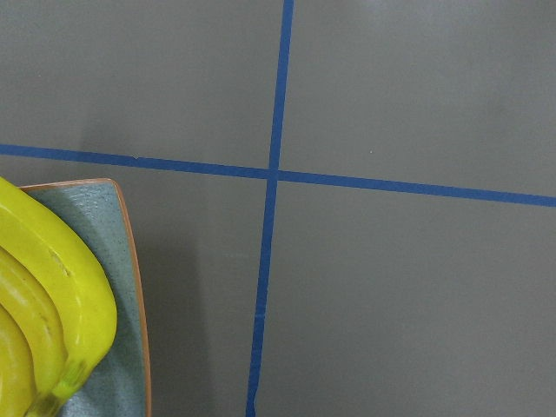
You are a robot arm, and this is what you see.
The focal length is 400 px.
Depth reading at point (354,16)?

41.3 cm

Please estimate how far point (197,285) lies from point (216,141).

14.3 cm

How far does point (354,16) sit from point (226,146)?

18.8 cm

From this vantage point, how far off is point (226,146)?

40.0 cm

camera to point (351,54) distance pls

41.0 cm

Is point (463,398) less than 20 cm away from where the picture was taken? Yes or no?

no

